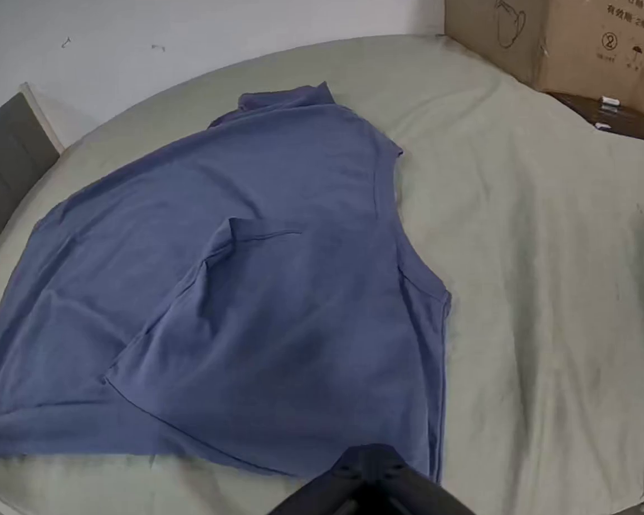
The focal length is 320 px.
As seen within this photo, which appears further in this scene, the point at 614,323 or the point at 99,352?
the point at 99,352

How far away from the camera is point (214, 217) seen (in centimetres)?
31.6

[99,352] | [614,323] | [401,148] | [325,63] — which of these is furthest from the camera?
[325,63]

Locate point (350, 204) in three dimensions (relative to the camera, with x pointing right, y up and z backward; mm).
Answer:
(24, 48, -282)

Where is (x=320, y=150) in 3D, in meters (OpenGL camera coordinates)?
(-0.004, 0.125, -0.360)

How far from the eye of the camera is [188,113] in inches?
24.36

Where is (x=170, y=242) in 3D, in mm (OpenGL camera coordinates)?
(-157, 20, -309)

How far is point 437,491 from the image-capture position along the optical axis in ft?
0.206

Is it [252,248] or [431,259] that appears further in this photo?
[252,248]

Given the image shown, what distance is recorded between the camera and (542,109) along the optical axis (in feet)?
1.273

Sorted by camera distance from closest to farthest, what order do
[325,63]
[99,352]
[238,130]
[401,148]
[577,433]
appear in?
[577,433] < [99,352] < [401,148] < [238,130] < [325,63]

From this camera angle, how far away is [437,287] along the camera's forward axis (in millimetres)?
205

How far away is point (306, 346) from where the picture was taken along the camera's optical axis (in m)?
0.190

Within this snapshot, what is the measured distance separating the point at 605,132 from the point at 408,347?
0.486 meters

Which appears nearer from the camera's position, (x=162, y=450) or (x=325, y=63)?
(x=162, y=450)

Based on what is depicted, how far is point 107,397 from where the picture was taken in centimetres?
19.4

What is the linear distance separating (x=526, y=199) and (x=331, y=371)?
0.233 m

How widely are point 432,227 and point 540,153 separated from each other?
199 millimetres

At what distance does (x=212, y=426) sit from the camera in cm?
16.5

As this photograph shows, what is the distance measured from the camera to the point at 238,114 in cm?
44.1

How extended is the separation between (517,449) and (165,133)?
0.700m

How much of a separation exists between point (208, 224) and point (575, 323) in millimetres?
329

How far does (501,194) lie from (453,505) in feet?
0.892
